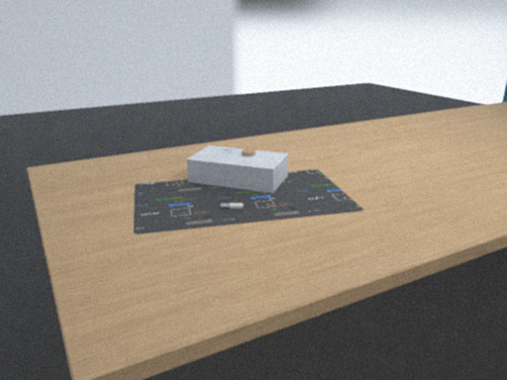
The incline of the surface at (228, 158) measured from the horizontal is 1°.
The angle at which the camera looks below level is 22°.
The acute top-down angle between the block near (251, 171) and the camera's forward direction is 70°.
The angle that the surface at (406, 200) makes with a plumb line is 90°.
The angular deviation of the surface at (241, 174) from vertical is 0°.
